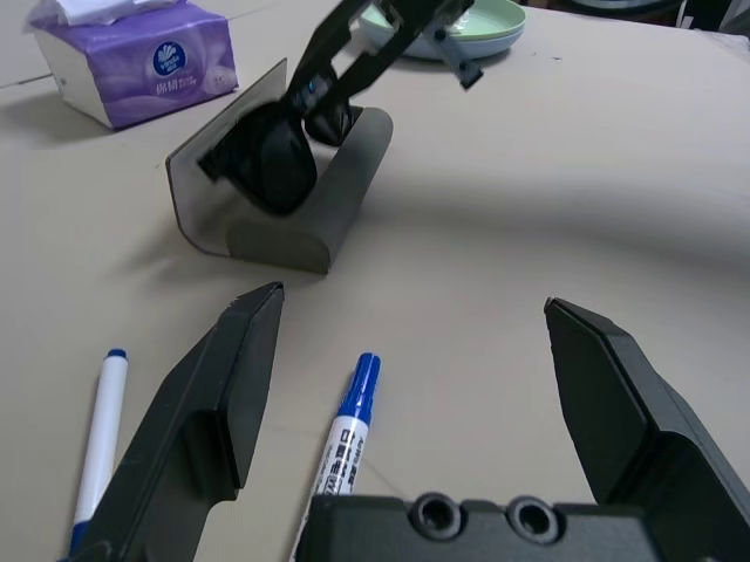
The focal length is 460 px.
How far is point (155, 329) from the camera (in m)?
0.223
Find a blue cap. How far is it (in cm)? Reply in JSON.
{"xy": [358, 401], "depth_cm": 18.6}
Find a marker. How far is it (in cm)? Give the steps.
Location: (336, 468)
Edge pixels: (323, 455), (359, 466)
Size in the image = √((359 - 323)² + (466 - 455)²) = 38 px
True size ≈ 1.4 cm
Distance from the camera = focal length × true size / size in the image = 460 × 1.4 / 38 = 16.9 cm
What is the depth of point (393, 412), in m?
0.195
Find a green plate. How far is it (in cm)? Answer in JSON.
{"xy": [490, 18], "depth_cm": 56.4}
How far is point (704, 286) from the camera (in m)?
0.255
